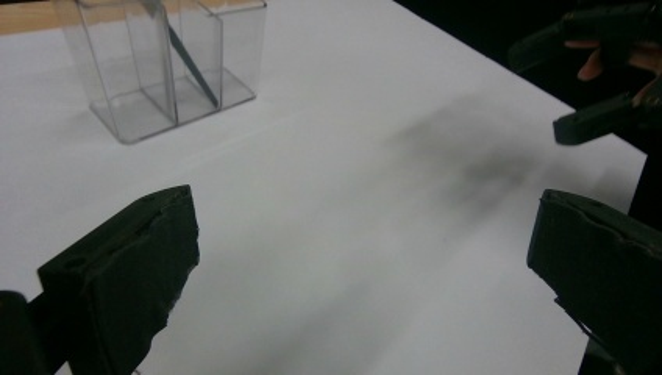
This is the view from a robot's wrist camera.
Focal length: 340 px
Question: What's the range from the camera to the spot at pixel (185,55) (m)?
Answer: Somewhere near 0.236 meters.

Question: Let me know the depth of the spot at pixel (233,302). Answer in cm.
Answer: Approximately 19.7 centimeters.

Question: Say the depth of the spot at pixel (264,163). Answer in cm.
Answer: Looks like 27.2 centimeters.

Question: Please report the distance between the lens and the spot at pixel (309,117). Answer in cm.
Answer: Around 32.3 centimeters.

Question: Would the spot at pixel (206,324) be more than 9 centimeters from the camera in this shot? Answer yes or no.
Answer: Yes

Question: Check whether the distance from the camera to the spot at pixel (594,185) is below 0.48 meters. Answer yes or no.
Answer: Yes

